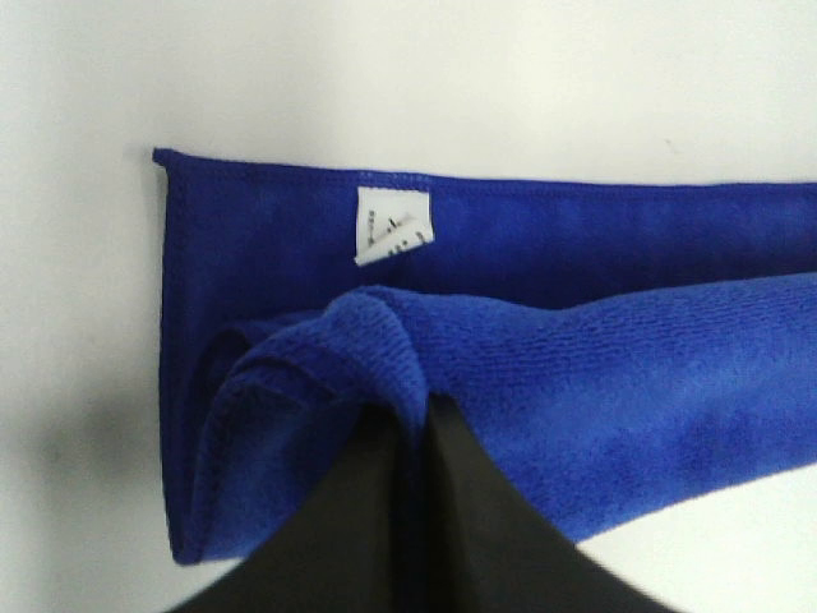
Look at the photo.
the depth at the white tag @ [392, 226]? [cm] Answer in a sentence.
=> The estimated depth of the white tag @ [392, 226] from the camera is 20.2cm.
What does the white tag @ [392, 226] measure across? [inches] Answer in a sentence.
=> The width across the white tag @ [392, 226] works out to 1.0in.
